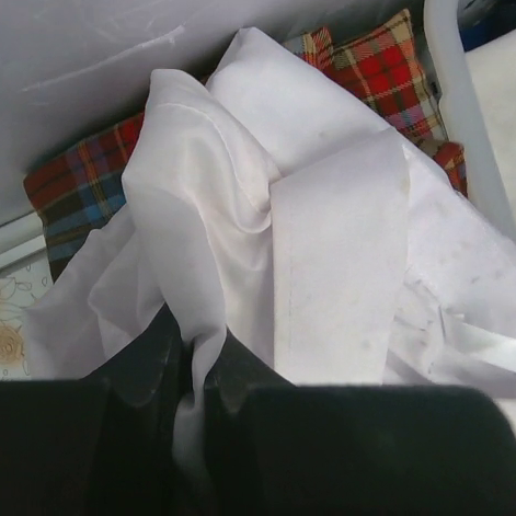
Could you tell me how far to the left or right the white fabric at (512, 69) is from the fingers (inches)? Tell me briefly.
It's 5.9 inches to the right.

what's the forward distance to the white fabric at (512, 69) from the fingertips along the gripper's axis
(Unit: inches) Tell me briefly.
About 4.6 inches, forward only.

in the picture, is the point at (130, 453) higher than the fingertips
No.

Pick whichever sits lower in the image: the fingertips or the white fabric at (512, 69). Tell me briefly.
The fingertips are lower in the image.

